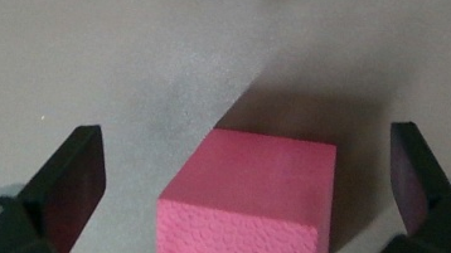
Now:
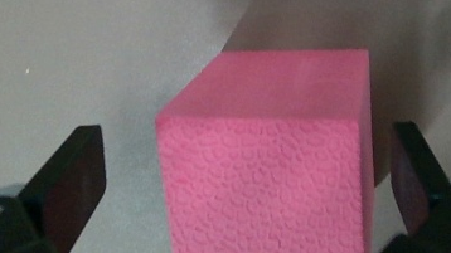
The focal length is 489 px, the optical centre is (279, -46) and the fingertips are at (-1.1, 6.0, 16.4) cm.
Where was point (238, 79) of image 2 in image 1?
[226, 167]
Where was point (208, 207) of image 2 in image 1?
out of view
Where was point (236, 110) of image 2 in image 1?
[222, 201]
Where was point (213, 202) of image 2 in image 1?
out of view
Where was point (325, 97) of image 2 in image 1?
[294, 197]
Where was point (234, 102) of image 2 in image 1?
[221, 192]
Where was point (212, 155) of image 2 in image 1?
[199, 235]
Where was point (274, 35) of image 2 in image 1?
[262, 117]
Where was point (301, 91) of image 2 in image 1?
[276, 187]
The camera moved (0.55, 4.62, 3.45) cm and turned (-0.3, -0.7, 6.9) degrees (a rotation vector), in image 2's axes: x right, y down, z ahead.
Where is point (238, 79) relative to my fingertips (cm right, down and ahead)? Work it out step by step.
Same point in image 1: (226, 167)
Lens distortion: small
With the camera's turn undone = (226, 167) rotated by (0.3, 0.7, -6.9) degrees = (258, 168)
Disparity in y = 168 − 79 = 89 px
Pixels from centre = 168 − (-46) = 214 px
Depth = (focal length × move down − pixels from centre × move ahead) / disparity = (489 × 4.62 − 214 × 3.45) / 89 = (2259.18 − 738.3) / 89 = 1520.88 / 89 = 17.1 cm
Right of the camera = (x − centre x) × depth / focal length = (238 − 279) × 17.1 / 489 = -1.4 cm
Down from the camera = (y − centre y) × depth / focal length = (79 − (-46)) × 17.1 / 489 = 4.4 cm
Offset = (right, down, depth) − fingertips = (-1.4, 4.4, 17.1) − (-1.1, 6.0, 16.4) = (-0.3, -1.6, 0.7) cm
Between the fingers? maybe
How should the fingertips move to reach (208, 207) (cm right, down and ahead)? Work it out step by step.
Same point in image 1: out of view, so can't triangulate
Depth ≈ 14.6 cm
Right of the camera = (x − centre x) × depth / focal length = (208 − 279) × 14.6 / 489 = -2.1 cm
Down from the camera = (y − centre y) × depth / focal length = (207 − (-46)) × 14.6 / 489 = 7.6 cm
Offset = (right, down, depth) − fingertips = (-2.1, 7.6, 14.6) − (-1.1, 6.0, 16.4) = (-1.0, 1.6, -1.8) cm
Between the fingers? maybe
